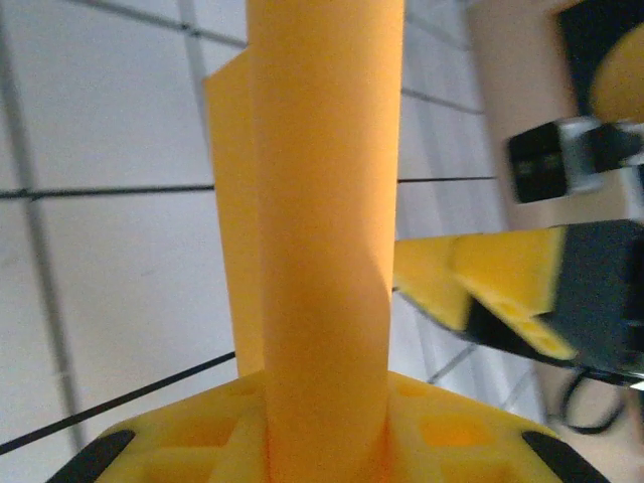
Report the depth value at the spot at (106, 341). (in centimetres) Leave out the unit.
18.7
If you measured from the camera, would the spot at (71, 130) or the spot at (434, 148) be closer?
spot at (71, 130)
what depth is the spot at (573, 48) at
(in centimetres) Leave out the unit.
58.0
